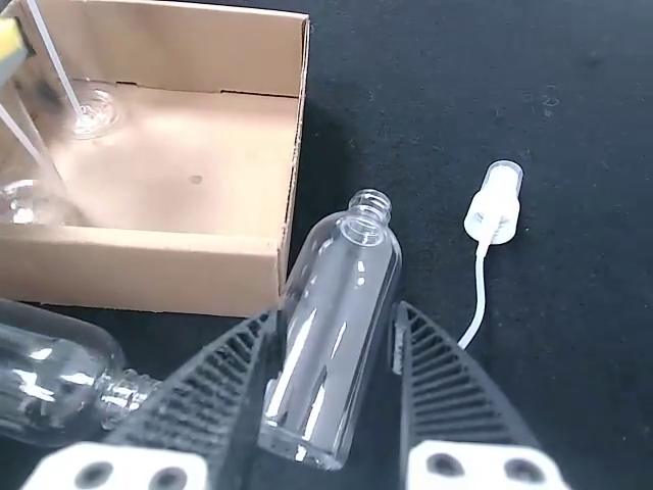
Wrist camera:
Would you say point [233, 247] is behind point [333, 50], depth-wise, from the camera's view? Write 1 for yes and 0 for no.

0

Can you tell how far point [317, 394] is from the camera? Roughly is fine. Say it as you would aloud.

one hundred forty-nine millimetres

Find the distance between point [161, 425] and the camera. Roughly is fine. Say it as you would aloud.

eighty-nine millimetres

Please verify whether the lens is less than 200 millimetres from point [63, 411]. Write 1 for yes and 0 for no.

1

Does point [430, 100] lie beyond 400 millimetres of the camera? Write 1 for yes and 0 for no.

0

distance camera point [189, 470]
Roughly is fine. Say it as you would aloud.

seventy-five millimetres

